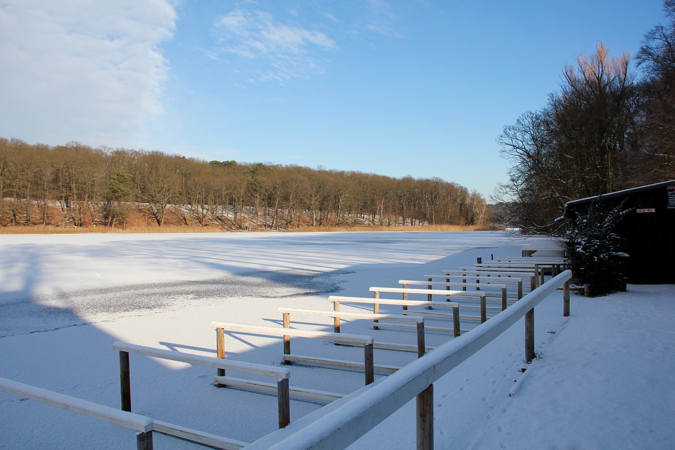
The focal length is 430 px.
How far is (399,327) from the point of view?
7562 mm

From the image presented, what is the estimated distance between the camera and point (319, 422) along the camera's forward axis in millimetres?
1484

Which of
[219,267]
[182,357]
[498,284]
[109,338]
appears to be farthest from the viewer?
[219,267]

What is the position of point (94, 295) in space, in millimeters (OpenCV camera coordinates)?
(-6276, 1813, 11086)

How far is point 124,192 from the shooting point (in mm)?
69062

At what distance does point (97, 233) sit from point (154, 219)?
32359mm

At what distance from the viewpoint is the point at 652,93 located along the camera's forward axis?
2286 centimetres

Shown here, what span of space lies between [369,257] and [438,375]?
1970cm

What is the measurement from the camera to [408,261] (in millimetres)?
19688

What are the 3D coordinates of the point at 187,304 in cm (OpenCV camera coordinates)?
(-345, 183, 988)

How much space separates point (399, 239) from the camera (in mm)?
42500

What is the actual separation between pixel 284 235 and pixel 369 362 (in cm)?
4900

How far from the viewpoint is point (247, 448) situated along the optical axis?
70.2 inches

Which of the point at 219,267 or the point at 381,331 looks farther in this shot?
the point at 219,267

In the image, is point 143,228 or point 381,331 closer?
point 381,331

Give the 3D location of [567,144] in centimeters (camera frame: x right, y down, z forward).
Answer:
(1448, -504, 2698)

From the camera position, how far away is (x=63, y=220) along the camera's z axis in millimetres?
68062

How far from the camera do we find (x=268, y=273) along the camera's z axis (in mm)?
15875

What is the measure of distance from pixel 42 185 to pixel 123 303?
72701mm

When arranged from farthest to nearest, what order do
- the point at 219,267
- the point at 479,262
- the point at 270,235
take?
the point at 270,235, the point at 219,267, the point at 479,262

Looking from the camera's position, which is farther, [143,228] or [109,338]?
[143,228]

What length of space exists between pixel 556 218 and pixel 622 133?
6173 mm

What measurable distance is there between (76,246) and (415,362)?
99.6ft
